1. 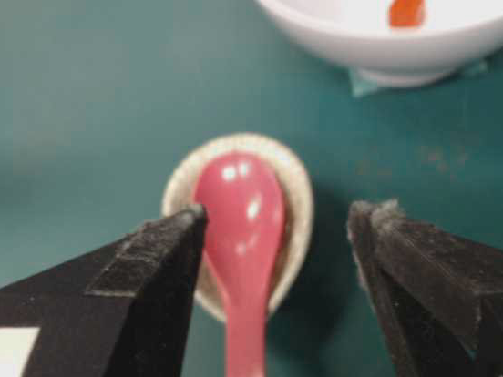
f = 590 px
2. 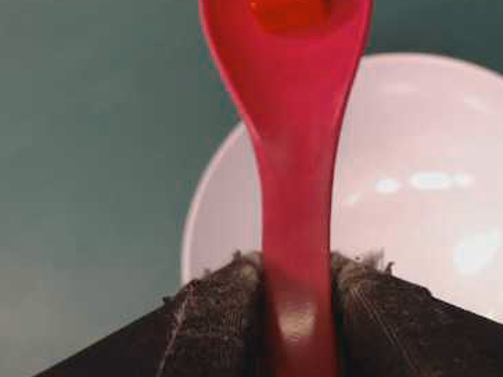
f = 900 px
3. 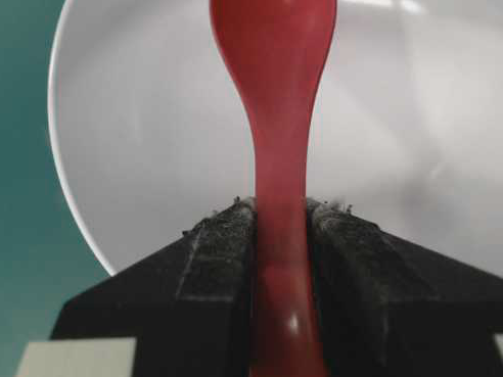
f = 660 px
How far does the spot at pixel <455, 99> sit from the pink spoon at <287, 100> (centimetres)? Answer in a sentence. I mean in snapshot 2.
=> The segment joining the pink spoon at <287, 100> and the spot at pixel <455, 99> has a length of 20.6 centimeters.
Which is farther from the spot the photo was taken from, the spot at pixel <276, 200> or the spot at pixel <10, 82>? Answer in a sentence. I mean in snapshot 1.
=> Of the pair the spot at pixel <276, 200> and the spot at pixel <10, 82>, the one farther out is the spot at pixel <10, 82>.
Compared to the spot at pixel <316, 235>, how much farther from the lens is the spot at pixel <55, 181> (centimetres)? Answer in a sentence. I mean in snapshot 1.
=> The difference in camera distance, the spot at pixel <55, 181> minus the spot at pixel <316, 235>, is 5.2 centimeters.
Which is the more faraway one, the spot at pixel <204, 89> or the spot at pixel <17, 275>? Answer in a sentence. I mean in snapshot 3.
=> Comparing how far the spot at pixel <204, 89> and the spot at pixel <17, 275> are from the camera, the farther is the spot at pixel <17, 275>.
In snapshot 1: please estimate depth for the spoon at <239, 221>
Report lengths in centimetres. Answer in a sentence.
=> The spoon at <239, 221> appears at a camera distance of 24.9 centimeters.
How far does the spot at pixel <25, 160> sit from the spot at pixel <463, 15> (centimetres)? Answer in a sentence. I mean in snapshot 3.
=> From the spot at pixel <463, 15> to the spot at pixel <25, 160> it is 18.4 centimeters.
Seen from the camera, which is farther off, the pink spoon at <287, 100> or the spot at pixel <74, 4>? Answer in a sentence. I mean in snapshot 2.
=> Between the spot at pixel <74, 4> and the pink spoon at <287, 100>, the one that lies farther from the camera is the spot at pixel <74, 4>.
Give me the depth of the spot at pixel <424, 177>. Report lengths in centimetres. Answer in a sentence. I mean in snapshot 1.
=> Seen from the camera, the spot at pixel <424, 177> lies at a depth of 26.7 centimeters.
